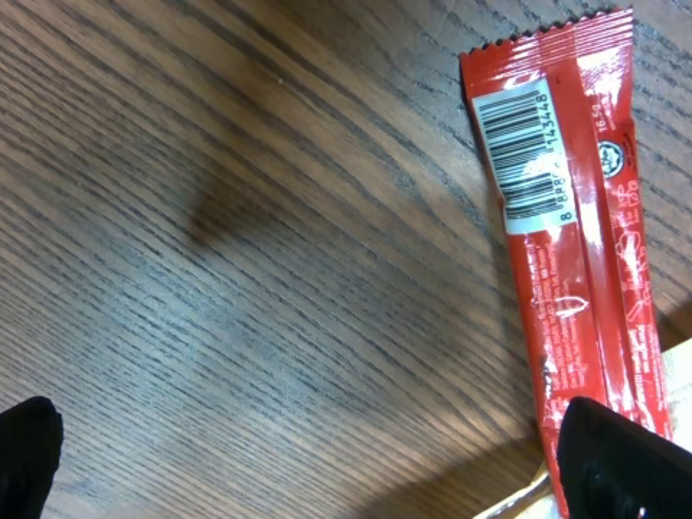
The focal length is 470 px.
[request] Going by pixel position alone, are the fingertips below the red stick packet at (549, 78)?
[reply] yep
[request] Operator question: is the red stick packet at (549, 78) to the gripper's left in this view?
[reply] nope
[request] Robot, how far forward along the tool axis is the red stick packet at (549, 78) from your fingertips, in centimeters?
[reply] 3.9 centimeters
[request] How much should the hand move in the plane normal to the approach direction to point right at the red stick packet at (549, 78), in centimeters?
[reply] right by 5.5 centimeters / up by 6.3 centimeters
